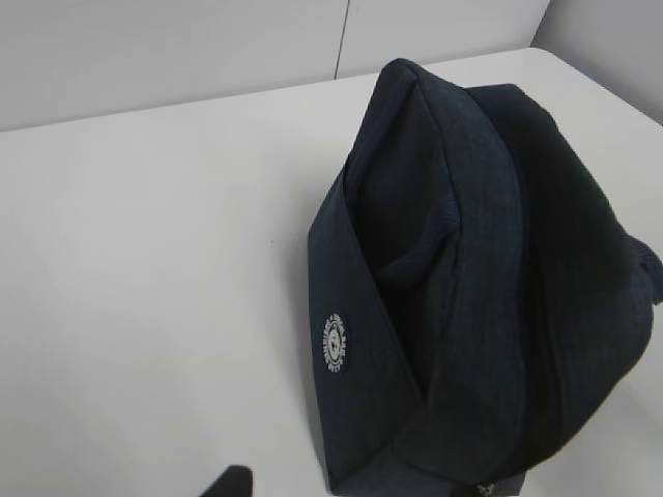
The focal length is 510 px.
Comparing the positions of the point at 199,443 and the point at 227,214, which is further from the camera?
the point at 227,214

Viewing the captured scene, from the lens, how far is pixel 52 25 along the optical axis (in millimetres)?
452

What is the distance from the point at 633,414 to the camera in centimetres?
40.0

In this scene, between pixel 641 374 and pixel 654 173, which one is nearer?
pixel 641 374

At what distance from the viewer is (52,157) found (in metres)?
0.474

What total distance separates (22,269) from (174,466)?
0.631 ft

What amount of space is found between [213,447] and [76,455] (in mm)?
81

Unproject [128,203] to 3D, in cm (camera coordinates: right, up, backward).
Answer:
(-17.9, 2.5, -45.2)

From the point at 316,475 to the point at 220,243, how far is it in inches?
7.90

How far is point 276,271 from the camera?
0.426 metres

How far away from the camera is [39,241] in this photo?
407mm

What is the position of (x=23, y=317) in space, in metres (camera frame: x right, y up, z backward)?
(-0.217, -0.060, -0.361)

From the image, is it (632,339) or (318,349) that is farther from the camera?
(318,349)

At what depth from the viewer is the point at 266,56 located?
0.604 metres

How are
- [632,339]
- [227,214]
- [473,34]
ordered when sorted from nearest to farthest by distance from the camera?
1. [632,339]
2. [227,214]
3. [473,34]

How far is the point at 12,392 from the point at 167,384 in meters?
0.093

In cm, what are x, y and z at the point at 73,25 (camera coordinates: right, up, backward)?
(-23.2, 18.6, -46.2)

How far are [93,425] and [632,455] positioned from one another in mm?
376

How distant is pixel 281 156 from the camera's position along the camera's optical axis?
52.8 cm

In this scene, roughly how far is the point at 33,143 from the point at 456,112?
0.405 metres

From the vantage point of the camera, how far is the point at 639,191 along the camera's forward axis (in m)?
0.594

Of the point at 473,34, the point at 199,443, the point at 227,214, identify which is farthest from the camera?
the point at 473,34

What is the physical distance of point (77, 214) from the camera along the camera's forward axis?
0.433 m
